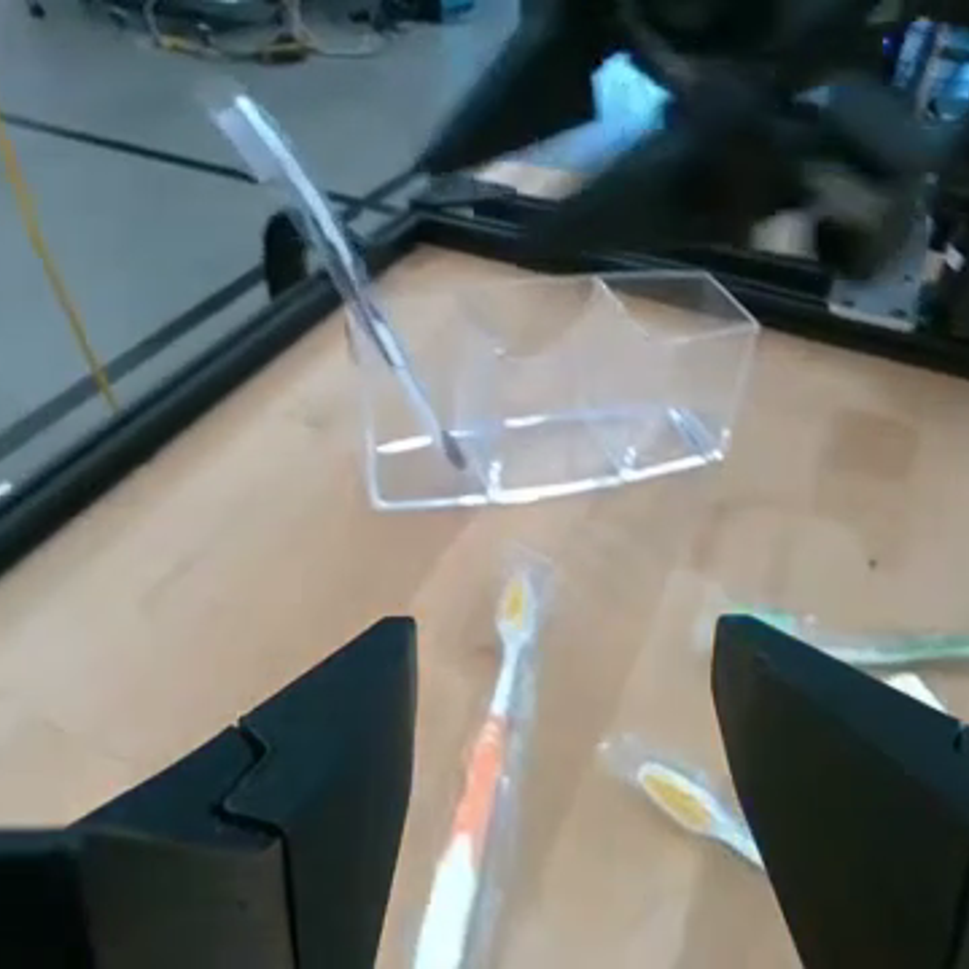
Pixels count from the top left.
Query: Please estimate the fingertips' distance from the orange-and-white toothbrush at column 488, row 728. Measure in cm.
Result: approx. 22.1 centimetres
